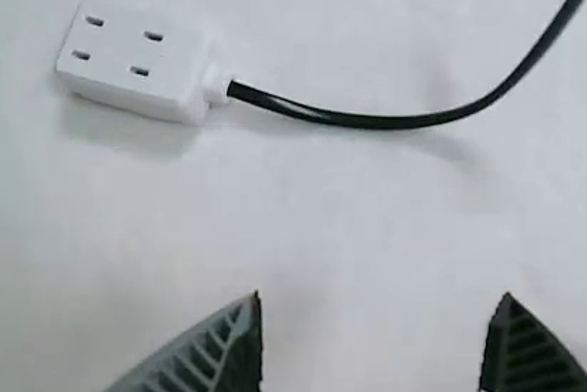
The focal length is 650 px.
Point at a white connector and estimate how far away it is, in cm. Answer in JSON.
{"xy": [130, 59], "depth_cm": 20.2}
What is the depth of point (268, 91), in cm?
20.4
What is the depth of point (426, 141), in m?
0.194
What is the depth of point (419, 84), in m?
0.198
